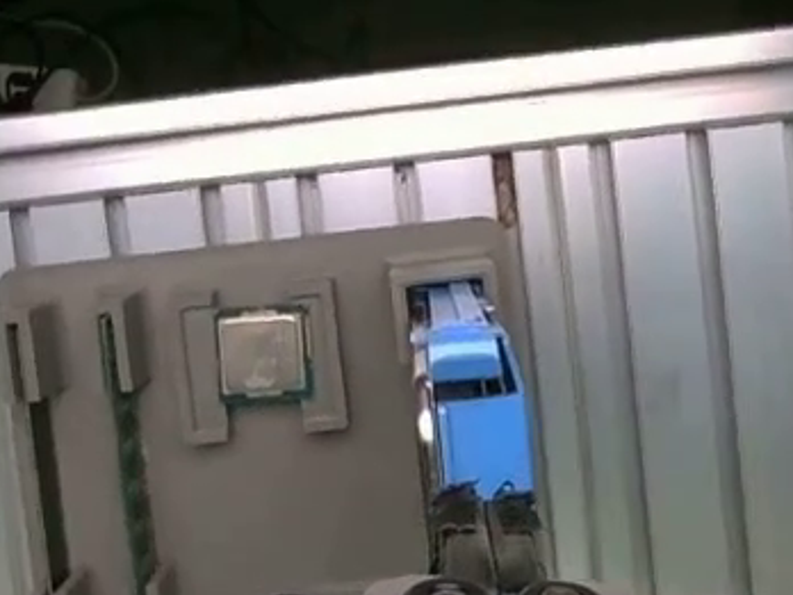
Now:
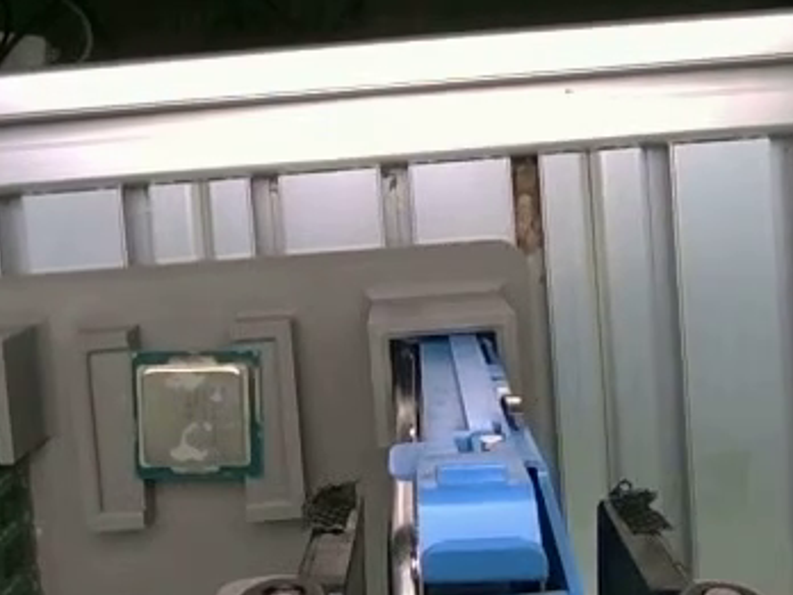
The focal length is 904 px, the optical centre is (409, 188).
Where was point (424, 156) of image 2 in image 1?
[426, 156]
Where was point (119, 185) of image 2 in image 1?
[197, 186]
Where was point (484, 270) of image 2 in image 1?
[474, 239]
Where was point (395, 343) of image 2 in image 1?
[410, 290]
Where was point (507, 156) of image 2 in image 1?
[488, 153]
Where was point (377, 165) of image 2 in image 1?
[391, 164]
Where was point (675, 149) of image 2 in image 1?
[615, 144]
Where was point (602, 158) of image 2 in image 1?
[560, 153]
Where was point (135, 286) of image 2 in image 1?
[212, 261]
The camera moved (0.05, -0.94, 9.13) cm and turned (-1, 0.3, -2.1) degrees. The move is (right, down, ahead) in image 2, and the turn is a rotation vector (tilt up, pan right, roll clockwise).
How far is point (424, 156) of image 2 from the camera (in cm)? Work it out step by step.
Same point in image 1: (426, 156)
Lens distortion: small
With the camera's turn undone = (426, 156) rotated by (1, -0.3, 2.1) degrees = (423, 141)
Disparity in y = 141 − 156 = -15 px
Pixels from centre = 141 − 188 = -47 px
Depth = (focal length × move down − pixels from centre × move ahead) / disparity = (904 × (-0.94) − (-47) × 9.13) / (-15) = (-849.76 − (-429.11)) / (-15) = -420.65 / (-15) = 28.0 cm
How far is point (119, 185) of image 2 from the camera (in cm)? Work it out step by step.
Same point in image 1: (197, 186)
Lens distortion: small
With the camera's turn undone = (197, 186) rotated by (1, -0.3, 2.1) degrees = (192, 162)
Disparity in x = 192 − 119 = 73 px
Pixels from centre = 192 − 409 = -217 px
Depth = (focal length × move right − pixels from centre × move ahead) / disparity = (904 × 0.05 − (-217) × 9.13) / 73 = (45.2 − (-1981.21)) / 73 = 2026.41 / 73 = 27.8 cm
